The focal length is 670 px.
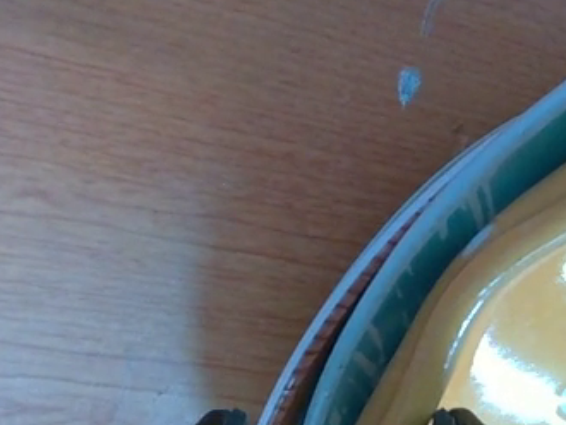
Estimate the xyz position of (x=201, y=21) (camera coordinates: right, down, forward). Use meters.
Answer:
(-0.016, -0.039, 0.138)

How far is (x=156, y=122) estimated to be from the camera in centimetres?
14.2

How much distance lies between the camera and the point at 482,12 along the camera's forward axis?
0.486ft

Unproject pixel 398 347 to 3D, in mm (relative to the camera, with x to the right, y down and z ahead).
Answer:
(17, 20, 97)

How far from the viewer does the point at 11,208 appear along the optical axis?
5.60 inches

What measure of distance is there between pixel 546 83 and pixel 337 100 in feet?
0.170

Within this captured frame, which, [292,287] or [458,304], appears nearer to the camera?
[458,304]

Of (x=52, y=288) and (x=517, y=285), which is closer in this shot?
(x=517, y=285)

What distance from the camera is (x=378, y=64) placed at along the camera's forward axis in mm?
147

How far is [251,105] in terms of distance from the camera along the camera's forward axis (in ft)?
0.476

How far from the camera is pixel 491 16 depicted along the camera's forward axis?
14.9 centimetres

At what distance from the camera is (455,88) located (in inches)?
6.00

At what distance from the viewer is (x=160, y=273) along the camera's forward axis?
0.153 meters

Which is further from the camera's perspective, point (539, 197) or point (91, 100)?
point (91, 100)

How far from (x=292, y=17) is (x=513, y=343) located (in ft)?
0.264

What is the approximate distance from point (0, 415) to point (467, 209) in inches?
4.69

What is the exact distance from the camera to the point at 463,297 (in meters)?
0.087

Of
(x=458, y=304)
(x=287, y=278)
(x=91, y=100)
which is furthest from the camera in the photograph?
(x=287, y=278)

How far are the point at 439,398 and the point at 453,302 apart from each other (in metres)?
0.014

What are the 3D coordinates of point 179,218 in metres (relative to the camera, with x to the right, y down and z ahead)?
(-0.023, 0.001, 0.150)

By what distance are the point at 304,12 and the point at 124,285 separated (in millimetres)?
71

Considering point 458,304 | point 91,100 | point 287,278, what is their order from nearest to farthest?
point 458,304
point 91,100
point 287,278

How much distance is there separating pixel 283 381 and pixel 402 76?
0.255ft
